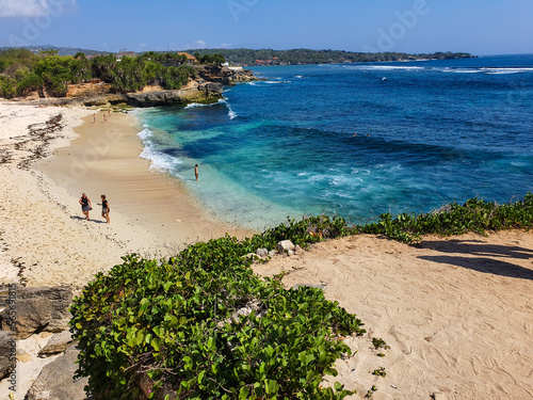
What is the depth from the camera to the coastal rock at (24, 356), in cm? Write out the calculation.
Edges: (16, 355), (31, 355)
True size across the view ≈ 32.8 cm
Size in the image = 31 - 16 = 15 px
Focal length ≈ 340 px
Depth = focal length × true size / size in the image = 340 × 32.8 / 15 = 743.5 cm
